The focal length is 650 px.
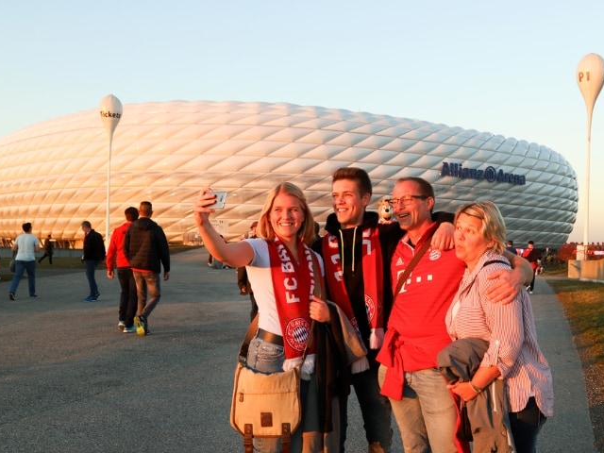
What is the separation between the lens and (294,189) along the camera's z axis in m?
2.94

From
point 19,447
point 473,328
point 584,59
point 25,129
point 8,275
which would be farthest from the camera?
point 25,129

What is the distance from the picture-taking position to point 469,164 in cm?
4991

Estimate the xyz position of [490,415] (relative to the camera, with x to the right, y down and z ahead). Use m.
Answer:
(0.74, 0.74, 2.54)

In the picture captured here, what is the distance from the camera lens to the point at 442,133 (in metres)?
50.0

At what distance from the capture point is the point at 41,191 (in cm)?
4884

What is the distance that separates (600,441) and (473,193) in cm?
4779

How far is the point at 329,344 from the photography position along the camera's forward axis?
286cm

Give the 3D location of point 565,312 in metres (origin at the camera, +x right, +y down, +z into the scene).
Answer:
(4.82, 1.58, 11.80)

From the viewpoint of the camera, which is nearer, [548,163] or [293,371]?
[293,371]

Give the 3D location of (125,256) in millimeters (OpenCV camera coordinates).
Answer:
(-2451, 412, 9095)

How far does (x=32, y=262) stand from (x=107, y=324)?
4.64m

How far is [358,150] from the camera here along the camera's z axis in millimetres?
45697

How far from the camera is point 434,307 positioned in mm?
2784

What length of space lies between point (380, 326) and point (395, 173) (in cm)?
4427

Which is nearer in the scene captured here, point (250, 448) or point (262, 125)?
point (250, 448)

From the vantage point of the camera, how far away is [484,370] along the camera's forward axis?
2513mm

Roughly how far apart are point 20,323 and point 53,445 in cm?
602

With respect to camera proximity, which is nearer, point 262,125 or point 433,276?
point 433,276

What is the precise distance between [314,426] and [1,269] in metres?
22.0

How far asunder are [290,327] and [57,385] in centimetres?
361

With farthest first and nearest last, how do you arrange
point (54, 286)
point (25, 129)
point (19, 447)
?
point (25, 129), point (54, 286), point (19, 447)

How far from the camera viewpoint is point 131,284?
356 inches
